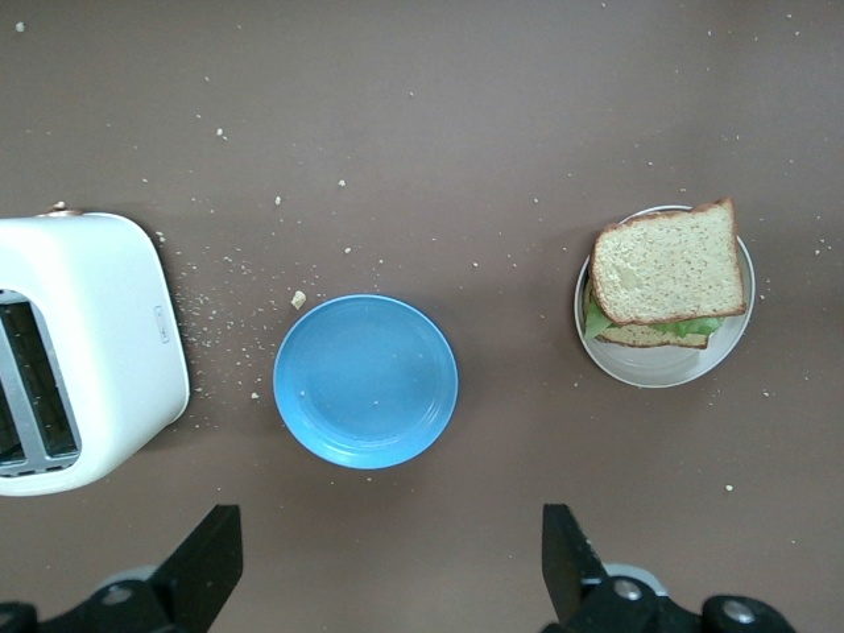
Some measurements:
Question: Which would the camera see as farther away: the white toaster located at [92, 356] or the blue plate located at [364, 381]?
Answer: The blue plate.

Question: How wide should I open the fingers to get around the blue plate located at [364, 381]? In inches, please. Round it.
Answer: 8 inches.

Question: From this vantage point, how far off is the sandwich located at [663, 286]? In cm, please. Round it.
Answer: 50 centimetres.

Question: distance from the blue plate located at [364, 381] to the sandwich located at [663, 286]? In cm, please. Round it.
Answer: 33 centimetres.

